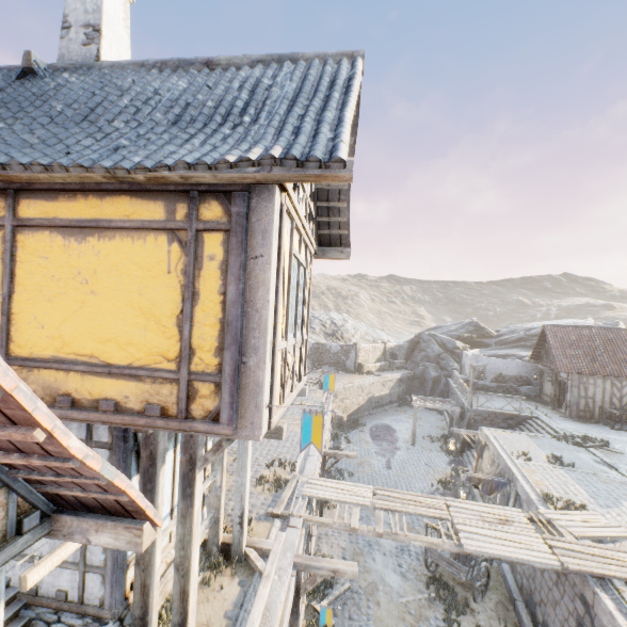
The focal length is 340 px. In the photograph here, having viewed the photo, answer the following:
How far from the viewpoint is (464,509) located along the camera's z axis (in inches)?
385

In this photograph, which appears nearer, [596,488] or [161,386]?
[161,386]

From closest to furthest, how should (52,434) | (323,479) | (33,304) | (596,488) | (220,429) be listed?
1. (52,434)
2. (220,429)
3. (33,304)
4. (323,479)
5. (596,488)

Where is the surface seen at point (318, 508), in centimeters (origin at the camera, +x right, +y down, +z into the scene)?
(18, 811, 1401)

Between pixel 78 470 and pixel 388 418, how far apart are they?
3139cm

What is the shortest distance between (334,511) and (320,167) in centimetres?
1593

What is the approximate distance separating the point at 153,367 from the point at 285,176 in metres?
2.73

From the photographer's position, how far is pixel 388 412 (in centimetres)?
3371

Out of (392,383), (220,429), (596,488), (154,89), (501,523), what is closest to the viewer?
(220,429)

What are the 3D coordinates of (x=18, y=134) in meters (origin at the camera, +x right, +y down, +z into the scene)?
(-4.15, -2.51, 4.74)

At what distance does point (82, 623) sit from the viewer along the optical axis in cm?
459

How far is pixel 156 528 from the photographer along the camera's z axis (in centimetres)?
481

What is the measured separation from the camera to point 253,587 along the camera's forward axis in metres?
6.58

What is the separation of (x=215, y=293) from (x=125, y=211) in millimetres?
1560

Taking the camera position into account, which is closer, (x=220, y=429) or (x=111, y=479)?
(x=111, y=479)

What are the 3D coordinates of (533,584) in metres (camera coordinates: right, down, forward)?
(6.54, 8.09, 10.15)

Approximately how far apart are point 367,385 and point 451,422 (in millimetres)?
8040

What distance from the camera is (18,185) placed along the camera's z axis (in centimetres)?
430

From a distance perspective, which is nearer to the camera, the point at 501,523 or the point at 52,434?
the point at 52,434

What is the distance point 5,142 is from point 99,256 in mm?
2015

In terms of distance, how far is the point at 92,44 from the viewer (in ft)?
21.9

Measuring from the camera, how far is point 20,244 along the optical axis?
433 cm

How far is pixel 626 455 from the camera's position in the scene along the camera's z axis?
1590 cm
